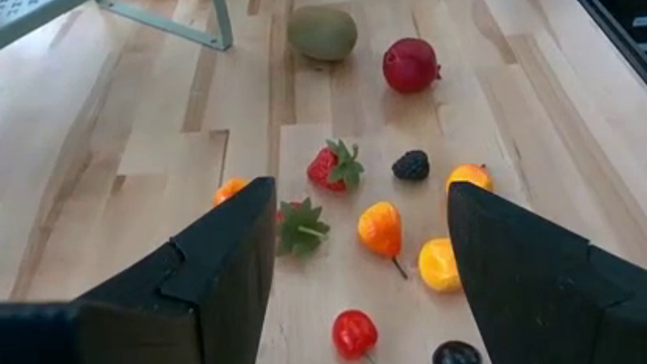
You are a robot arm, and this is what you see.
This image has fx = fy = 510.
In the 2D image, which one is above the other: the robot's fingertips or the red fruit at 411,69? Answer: the red fruit at 411,69
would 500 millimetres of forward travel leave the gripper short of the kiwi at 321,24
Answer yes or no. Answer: no
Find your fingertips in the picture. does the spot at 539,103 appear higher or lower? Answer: higher
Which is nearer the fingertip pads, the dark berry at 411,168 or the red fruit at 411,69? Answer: the dark berry
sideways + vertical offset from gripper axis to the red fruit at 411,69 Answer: right 68 millimetres, then down 55 millimetres
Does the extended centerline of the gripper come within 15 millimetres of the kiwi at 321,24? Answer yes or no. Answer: no
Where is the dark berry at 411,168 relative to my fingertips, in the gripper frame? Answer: right 57 millimetres, then down 107 millimetres, then forward 232 millimetres
